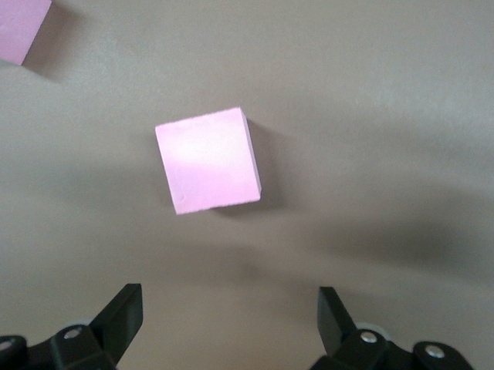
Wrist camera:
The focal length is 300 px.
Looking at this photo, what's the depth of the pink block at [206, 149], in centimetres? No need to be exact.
20cm
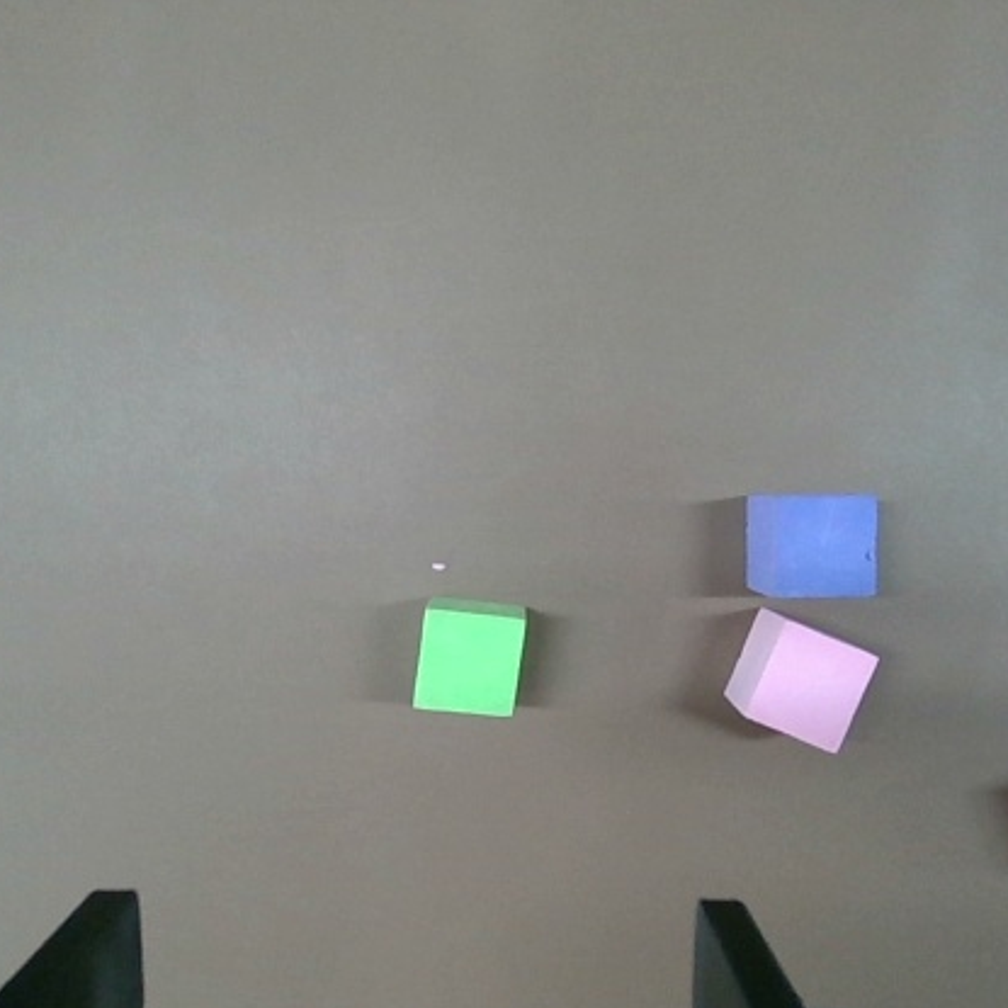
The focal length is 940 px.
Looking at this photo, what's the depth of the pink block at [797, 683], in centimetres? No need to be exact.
55cm
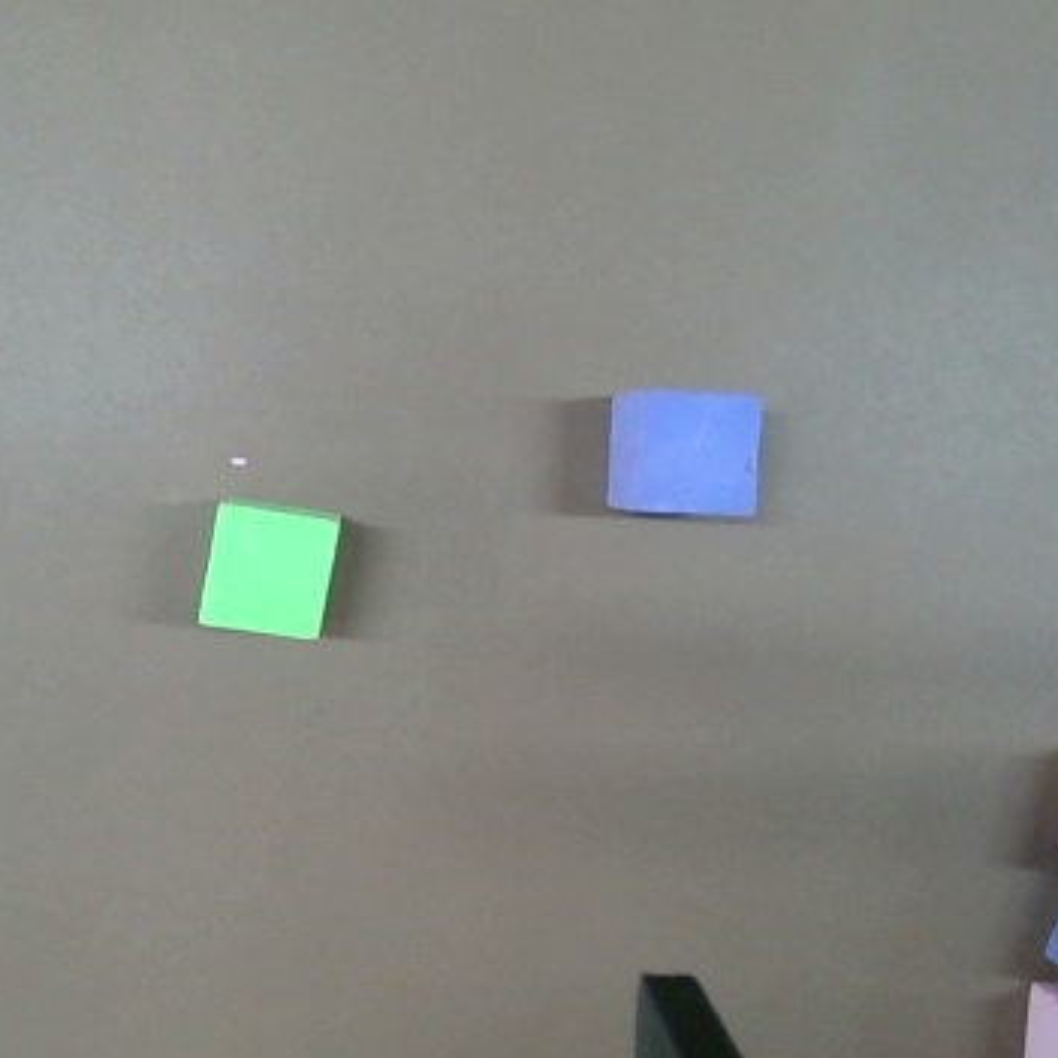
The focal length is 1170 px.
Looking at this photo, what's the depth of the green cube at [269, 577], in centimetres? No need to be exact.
57cm
